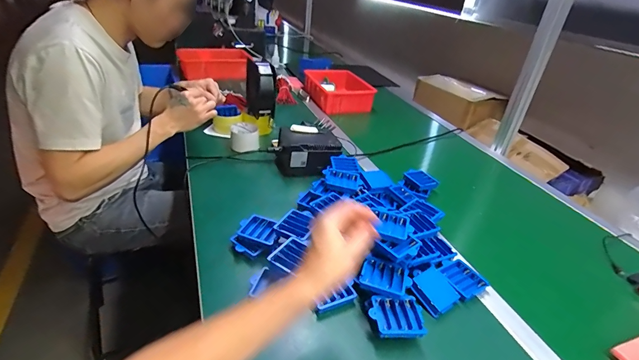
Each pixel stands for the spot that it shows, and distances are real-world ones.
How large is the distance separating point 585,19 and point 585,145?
46.6cm

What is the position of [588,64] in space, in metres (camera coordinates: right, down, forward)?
(1.007, -0.432, 1.297)

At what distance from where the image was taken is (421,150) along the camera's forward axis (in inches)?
97.28

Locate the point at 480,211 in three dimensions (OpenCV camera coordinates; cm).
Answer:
(56.9, 10.9, 122.3)

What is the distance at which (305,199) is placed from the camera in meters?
0.761

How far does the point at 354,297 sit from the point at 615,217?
4.129 ft

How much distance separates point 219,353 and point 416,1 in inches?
104.20

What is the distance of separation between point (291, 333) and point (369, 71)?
4.692 feet

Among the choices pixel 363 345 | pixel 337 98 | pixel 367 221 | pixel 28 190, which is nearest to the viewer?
pixel 367 221

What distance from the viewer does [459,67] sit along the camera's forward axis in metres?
2.272

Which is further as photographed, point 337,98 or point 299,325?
point 337,98

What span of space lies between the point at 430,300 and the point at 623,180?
1239 mm

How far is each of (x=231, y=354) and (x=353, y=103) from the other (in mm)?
1031

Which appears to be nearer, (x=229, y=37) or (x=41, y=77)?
(x=41, y=77)

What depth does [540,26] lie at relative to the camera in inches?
35.21

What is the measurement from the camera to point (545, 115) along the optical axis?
144.0 centimetres

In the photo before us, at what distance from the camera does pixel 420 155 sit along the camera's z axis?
94.90 inches

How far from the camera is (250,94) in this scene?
98.1 cm

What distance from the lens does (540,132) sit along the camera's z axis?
1.481 meters

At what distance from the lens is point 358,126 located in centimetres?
134.4

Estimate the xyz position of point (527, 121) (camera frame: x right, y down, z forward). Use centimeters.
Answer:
(89.5, -25.2, 149.4)

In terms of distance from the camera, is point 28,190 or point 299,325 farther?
point 28,190

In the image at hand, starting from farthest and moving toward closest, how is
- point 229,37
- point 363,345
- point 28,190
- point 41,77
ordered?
point 229,37
point 28,190
point 41,77
point 363,345
